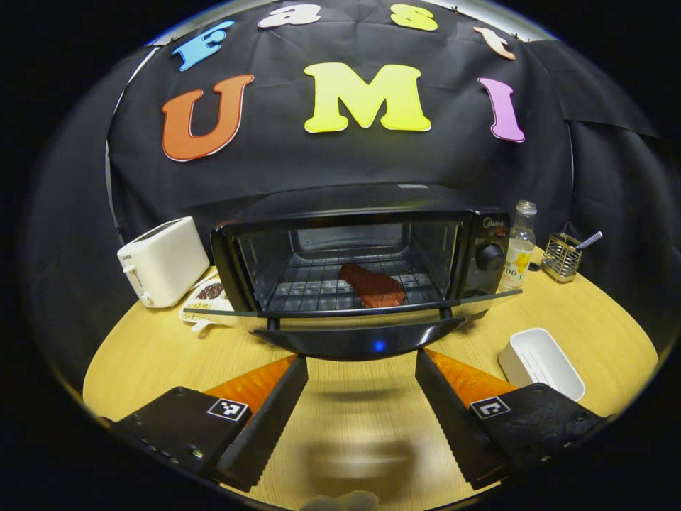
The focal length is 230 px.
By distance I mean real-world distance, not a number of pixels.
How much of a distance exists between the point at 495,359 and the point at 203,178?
745 mm

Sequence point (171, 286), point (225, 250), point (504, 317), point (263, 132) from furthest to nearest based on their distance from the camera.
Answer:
point (263, 132)
point (171, 286)
point (504, 317)
point (225, 250)

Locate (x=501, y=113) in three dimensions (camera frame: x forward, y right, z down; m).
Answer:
(0.440, 0.493, -0.528)

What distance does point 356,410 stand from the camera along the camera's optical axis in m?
0.187

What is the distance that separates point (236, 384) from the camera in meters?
0.092

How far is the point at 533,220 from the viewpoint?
0.270 meters

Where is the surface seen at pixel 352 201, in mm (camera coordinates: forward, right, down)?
(239, 13, -66)

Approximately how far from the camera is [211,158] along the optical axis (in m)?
0.481

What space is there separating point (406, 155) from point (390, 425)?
0.621 meters

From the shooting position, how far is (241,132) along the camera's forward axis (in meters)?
0.466

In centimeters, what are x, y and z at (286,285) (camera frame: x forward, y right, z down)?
(34.3, -8.4, 5.3)

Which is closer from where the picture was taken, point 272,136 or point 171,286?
point 171,286

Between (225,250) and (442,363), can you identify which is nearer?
(442,363)

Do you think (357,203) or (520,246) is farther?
(520,246)

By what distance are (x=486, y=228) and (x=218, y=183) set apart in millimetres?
599

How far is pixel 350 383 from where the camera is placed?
0.732ft

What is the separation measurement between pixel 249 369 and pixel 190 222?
16.15 inches

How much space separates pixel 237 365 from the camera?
0.252 m

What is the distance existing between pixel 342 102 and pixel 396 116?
0.484ft

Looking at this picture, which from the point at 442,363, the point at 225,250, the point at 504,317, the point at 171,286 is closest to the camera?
the point at 442,363

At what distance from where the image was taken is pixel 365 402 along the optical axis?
19.6cm

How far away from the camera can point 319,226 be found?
206mm

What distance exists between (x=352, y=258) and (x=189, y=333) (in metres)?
0.336
